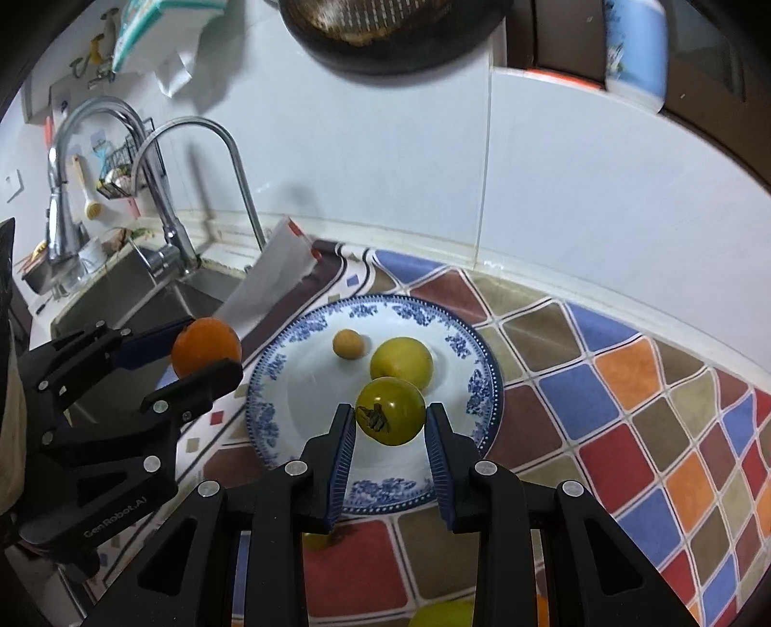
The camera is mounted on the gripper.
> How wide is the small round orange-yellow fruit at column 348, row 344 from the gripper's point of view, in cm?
Approx. 3 cm
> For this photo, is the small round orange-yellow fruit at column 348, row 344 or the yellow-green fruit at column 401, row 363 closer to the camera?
The yellow-green fruit
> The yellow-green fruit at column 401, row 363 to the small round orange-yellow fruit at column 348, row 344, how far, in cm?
Approx. 7 cm
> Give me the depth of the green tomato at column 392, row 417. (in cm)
Approx. 12 cm
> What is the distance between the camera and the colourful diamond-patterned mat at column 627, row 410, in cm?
Approx. 21 cm
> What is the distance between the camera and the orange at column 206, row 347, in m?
Approx. 0.13 m
